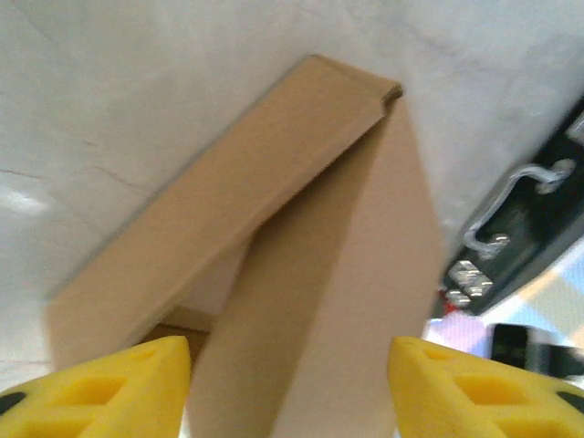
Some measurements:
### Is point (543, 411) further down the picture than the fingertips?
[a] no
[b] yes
[b]

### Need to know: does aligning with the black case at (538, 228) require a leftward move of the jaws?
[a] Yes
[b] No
[b]

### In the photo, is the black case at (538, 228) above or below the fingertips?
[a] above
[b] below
[a]

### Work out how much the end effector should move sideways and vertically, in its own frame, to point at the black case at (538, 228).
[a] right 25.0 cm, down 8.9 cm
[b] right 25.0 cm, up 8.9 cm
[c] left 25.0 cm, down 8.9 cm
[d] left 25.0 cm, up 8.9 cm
[a]

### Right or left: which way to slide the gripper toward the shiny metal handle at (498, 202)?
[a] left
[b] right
[b]

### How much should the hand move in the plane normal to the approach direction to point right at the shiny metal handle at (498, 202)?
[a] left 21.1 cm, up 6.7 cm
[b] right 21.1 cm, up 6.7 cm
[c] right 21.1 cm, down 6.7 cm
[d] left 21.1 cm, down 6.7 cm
[c]

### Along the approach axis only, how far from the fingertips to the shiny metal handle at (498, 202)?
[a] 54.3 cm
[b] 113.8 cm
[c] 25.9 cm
[c]

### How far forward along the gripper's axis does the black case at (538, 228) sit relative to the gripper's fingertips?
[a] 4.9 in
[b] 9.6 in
[b]

